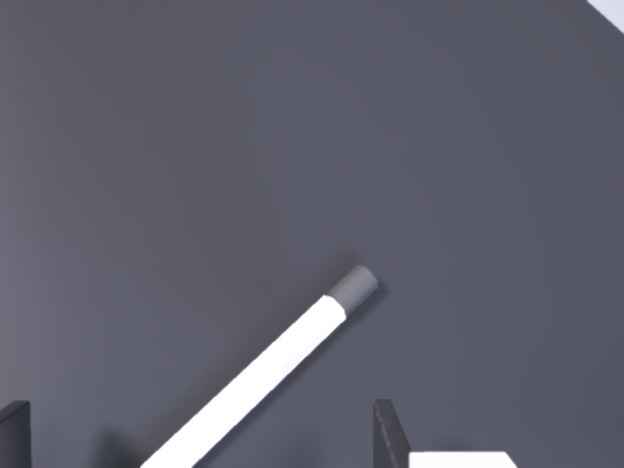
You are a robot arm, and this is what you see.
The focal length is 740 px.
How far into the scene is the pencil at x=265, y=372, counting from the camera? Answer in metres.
0.193
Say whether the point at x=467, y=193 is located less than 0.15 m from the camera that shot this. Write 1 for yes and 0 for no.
0
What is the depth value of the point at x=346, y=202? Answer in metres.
0.221
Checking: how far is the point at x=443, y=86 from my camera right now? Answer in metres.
0.241
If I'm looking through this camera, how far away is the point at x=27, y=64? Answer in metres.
0.215
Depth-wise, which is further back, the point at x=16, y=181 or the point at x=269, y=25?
point at x=269, y=25
